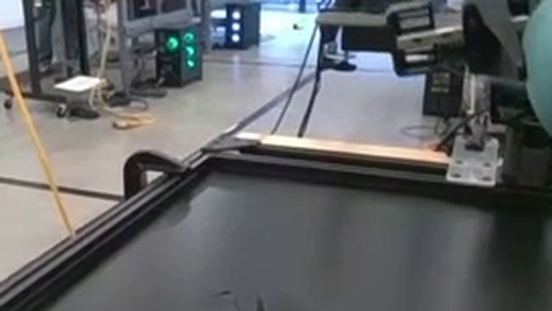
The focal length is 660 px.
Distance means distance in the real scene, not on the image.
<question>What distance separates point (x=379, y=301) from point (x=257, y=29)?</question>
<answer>212.7 in</answer>
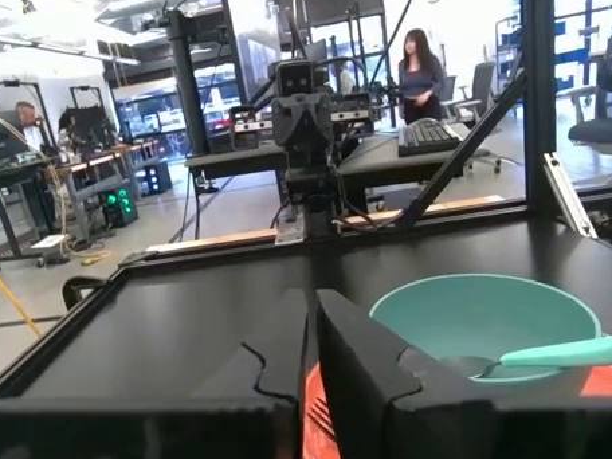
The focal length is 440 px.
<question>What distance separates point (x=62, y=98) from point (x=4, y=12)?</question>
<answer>40.9 in</answer>
